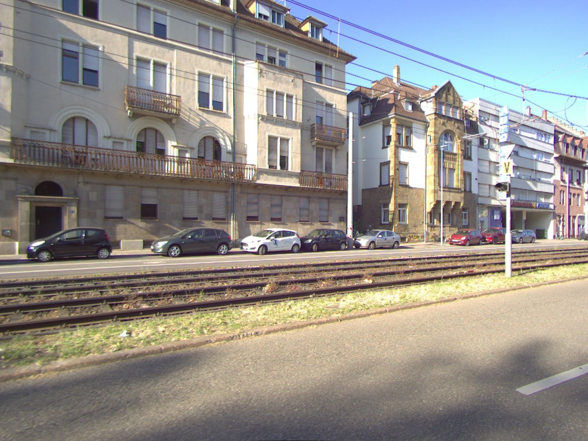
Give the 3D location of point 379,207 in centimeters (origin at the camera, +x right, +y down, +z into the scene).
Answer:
(847, -126, 3604)

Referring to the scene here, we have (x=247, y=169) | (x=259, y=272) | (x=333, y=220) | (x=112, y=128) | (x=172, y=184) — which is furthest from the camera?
(x=333, y=220)

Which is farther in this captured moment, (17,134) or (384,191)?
(384,191)

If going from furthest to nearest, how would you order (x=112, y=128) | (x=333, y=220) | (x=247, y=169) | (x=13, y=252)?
(x=333, y=220) > (x=247, y=169) > (x=112, y=128) > (x=13, y=252)

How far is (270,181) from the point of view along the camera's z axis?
26.4m

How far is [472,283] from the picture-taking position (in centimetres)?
853

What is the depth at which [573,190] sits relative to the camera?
58194 millimetres

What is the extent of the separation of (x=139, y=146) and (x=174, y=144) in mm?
4879

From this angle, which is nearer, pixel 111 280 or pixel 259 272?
pixel 111 280

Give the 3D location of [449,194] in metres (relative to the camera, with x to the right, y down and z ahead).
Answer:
(16.29, -2.65, 37.87)

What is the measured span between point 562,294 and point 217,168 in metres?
20.3

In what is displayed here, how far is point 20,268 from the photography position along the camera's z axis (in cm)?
1226

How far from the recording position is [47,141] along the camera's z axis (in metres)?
19.4

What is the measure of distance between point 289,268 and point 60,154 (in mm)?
15331

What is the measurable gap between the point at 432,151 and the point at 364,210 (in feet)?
28.7

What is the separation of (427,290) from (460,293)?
25.2 inches

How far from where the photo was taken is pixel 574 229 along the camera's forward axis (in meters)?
58.4

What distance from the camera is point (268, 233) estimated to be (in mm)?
21587

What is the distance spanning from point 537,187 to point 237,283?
2190 inches

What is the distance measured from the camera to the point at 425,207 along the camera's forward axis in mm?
36778

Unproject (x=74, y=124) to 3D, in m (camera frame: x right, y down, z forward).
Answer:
(-12.43, -5.21, 20.53)

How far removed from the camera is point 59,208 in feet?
65.5

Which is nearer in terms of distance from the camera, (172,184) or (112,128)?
(112,128)
